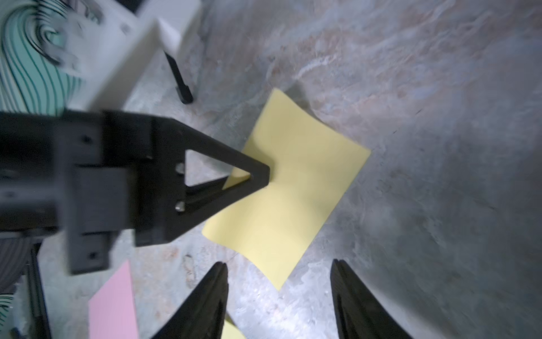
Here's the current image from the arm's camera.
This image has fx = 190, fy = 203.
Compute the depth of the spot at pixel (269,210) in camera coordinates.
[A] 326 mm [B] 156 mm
B
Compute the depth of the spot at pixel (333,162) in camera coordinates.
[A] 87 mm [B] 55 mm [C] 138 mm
C
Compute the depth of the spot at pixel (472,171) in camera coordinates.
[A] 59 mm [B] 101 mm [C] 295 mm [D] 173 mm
B
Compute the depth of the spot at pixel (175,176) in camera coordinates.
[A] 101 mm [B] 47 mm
A
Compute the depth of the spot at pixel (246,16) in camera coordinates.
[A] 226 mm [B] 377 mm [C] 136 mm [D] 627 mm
A
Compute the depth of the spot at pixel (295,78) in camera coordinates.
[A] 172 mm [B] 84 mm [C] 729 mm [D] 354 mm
A
